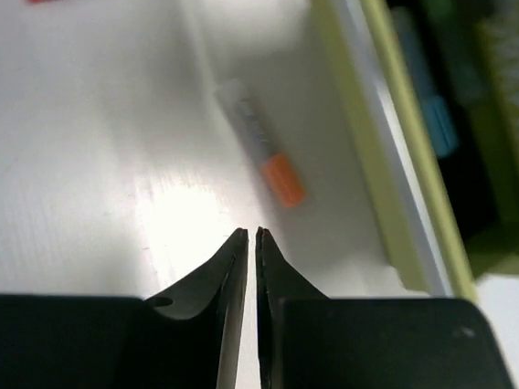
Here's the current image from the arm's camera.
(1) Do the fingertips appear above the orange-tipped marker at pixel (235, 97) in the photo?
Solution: No.
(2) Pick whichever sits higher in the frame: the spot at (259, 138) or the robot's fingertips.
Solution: The spot at (259, 138) is higher in the frame.
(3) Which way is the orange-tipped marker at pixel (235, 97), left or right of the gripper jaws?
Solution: The answer is left.
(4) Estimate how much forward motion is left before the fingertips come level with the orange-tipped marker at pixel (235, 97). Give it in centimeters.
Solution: Approximately 17.8 cm.
